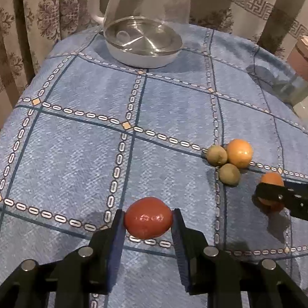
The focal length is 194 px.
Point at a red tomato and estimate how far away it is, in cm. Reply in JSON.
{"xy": [148, 216], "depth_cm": 11.1}
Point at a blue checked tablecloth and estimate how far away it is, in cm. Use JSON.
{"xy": [86, 153], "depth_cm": 21.2}
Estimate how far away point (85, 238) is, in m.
0.18
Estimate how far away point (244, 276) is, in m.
0.06
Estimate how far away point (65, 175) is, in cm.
19.6
